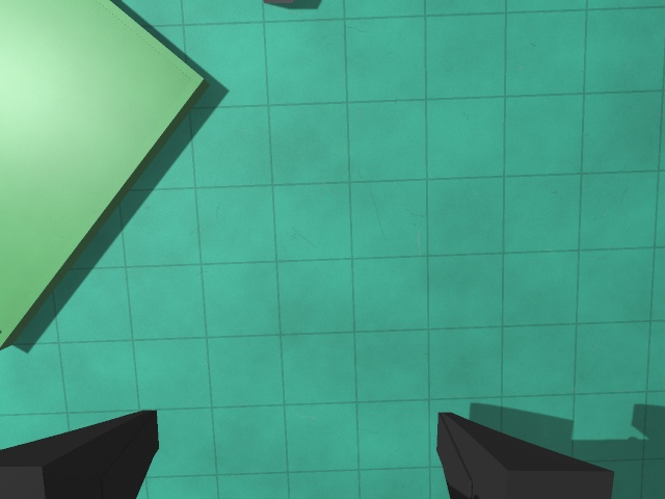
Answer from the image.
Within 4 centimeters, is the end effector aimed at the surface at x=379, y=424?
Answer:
no
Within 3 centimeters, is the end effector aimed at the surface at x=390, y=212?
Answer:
no
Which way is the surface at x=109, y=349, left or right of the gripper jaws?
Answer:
Left, I think.
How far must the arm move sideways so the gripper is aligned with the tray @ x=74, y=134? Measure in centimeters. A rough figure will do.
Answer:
Approximately 13 centimeters left.
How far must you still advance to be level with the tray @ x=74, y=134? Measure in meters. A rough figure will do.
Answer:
Around 0.12 meters to go.
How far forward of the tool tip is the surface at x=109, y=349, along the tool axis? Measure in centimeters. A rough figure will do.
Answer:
Around 12 centimeters to go.
